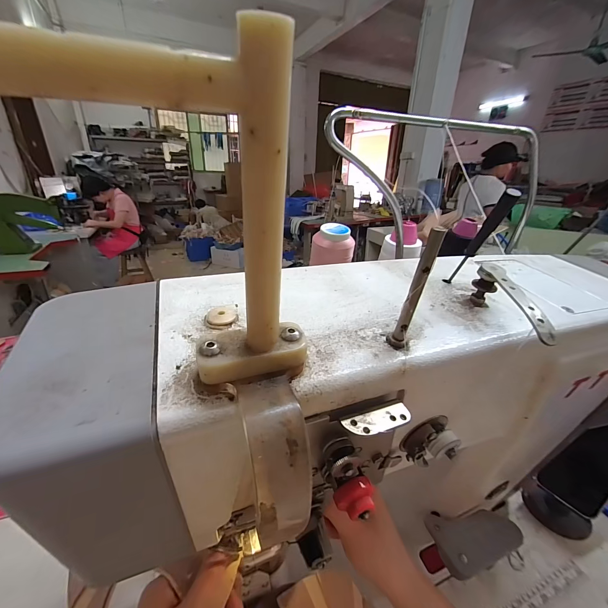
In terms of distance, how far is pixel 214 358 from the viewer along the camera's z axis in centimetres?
12.1

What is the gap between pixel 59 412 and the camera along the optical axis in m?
0.116

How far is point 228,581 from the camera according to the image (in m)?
0.261

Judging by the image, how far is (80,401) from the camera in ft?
0.395

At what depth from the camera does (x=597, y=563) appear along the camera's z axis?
0.416 meters

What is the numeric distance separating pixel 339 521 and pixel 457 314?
0.678 ft

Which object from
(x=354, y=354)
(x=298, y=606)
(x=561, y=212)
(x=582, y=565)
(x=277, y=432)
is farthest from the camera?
(x=561, y=212)

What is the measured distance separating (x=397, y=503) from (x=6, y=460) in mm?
500

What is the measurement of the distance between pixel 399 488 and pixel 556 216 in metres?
1.735

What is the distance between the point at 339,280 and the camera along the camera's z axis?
0.726ft

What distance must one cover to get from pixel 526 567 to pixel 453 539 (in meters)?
0.165

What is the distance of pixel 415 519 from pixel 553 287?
14.80 inches

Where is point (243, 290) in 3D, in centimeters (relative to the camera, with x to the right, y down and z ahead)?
(-4.1, -0.9, 19.6)

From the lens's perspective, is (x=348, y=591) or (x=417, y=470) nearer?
(x=348, y=591)

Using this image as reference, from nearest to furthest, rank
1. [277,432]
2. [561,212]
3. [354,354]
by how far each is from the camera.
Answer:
[277,432] < [354,354] < [561,212]

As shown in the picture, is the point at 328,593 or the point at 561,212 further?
the point at 561,212

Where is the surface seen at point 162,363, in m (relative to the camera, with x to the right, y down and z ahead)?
(-0.067, 0.028, 0.138)

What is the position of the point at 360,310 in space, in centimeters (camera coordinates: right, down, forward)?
(3.7, 0.4, 18.9)

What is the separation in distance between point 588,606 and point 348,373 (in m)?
0.555

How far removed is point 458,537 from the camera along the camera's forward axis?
368 mm

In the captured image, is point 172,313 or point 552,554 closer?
point 172,313

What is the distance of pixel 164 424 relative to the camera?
11.5cm

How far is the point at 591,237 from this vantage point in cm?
127.9
